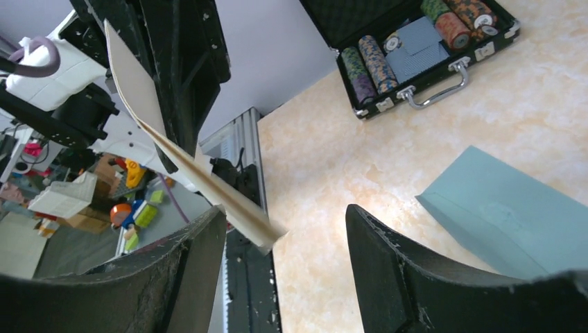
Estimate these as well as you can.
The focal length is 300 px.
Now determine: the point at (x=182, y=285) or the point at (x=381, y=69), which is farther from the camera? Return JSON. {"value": "point at (x=381, y=69)"}
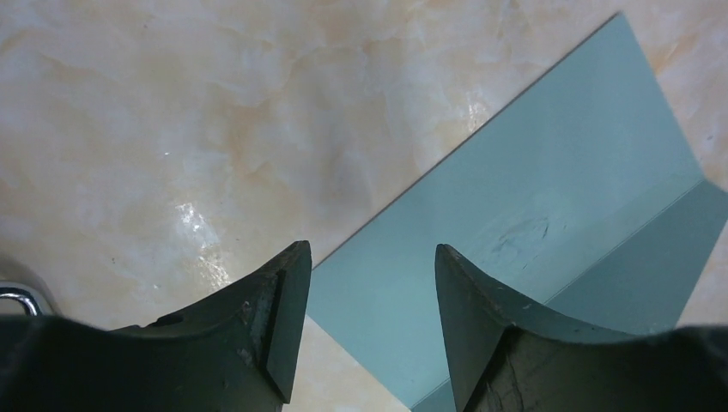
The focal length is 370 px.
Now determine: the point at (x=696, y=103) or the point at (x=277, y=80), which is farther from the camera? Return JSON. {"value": "point at (x=696, y=103)"}
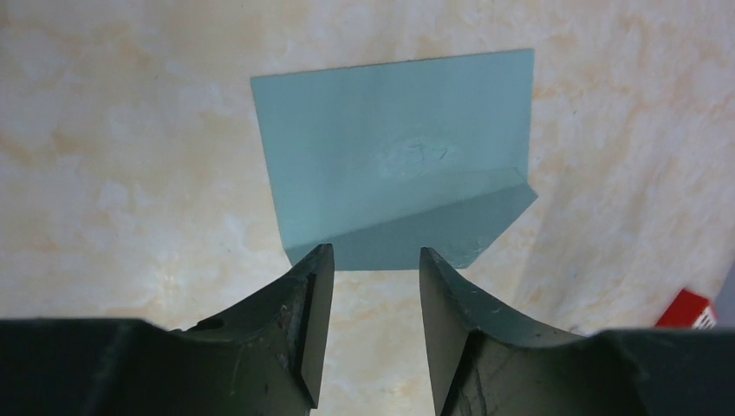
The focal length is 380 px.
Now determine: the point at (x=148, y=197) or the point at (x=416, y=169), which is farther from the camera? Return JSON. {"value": "point at (x=416, y=169)"}
